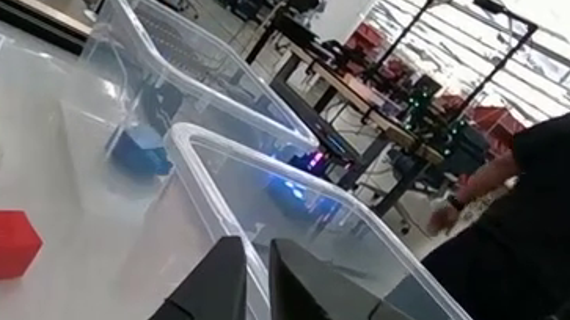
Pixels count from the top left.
Input: From the camera's viewpoint, is the surface at (80, 140) closer in than the surface at (550, 105)? Reply YES or NO.
Output: YES.
Input: Work out how far the surface at (88, 182) is from the camera's viewpoint. In mm, please. No need to be exact. Number only.
Output: 441
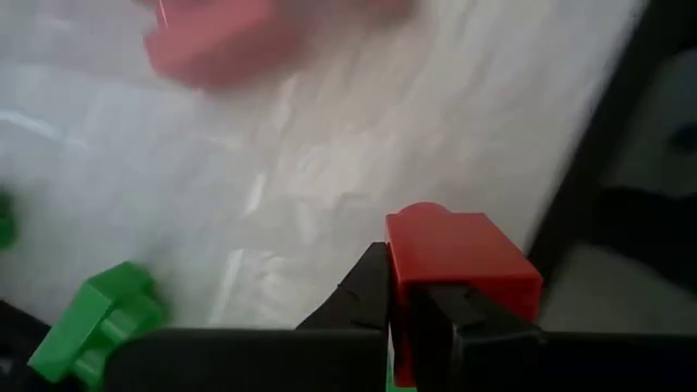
Input: From the camera's viewpoint, is the surface at (561, 161) closer in than the surface at (182, 215)? Reply YES or NO.
Output: YES.
Input: Work out how far the surface at (283, 290) is from the camera's viewpoint. In mm, please. No need to be exact. Number only.
Output: 196
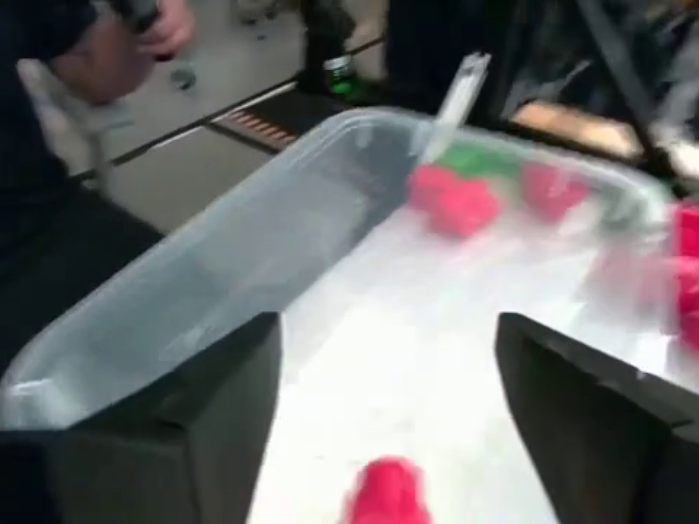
Input: From the camera's viewpoint, is the surface at (370, 303) closer in than the surface at (628, 447)? Reply YES or NO.
Output: NO.
Input: Work out how far the surface at (360, 134) is from the camera's viewpoint. In mm, please. No need to be exact. Number only.
Output: 294
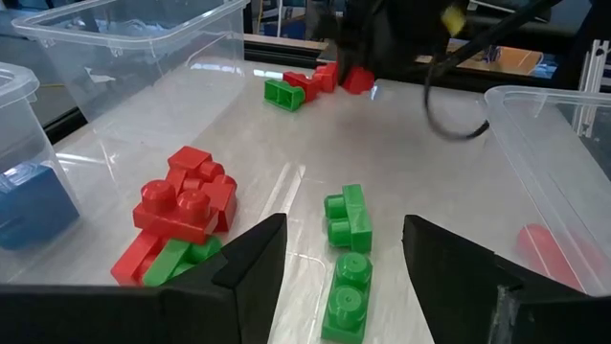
Input: From the camera's viewpoint, is the surface at (521, 58) closer in than the surface at (291, 137)? Reply YES or NO.
Output: NO.
Input: Work out how far the surface at (246, 84) is from the camera's viewpoint. In mm, please. No need to be exact. Number only.
Output: 587
